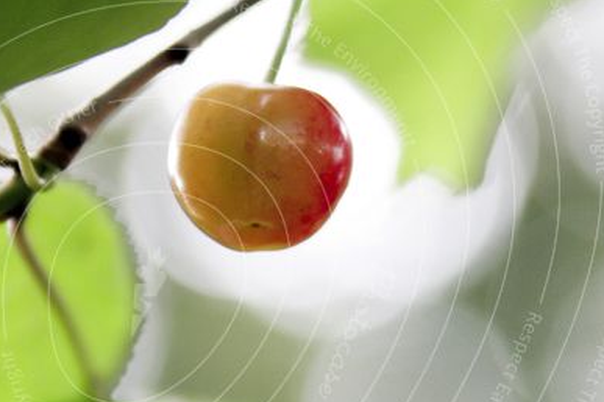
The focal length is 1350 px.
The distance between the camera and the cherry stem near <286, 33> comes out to 5 in.
